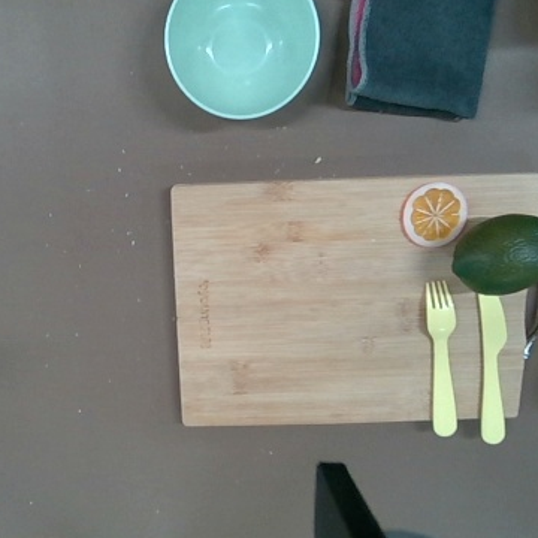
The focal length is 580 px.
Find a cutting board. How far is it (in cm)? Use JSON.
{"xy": [299, 274], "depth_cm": 53.1}
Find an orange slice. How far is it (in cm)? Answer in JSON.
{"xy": [435, 206], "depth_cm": 50.7}
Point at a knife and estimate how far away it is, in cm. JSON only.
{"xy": [489, 304], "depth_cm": 52.8}
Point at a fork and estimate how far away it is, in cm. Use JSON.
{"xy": [443, 322], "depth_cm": 52.5}
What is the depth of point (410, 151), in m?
0.515
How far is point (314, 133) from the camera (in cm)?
51.3
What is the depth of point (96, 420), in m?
0.593
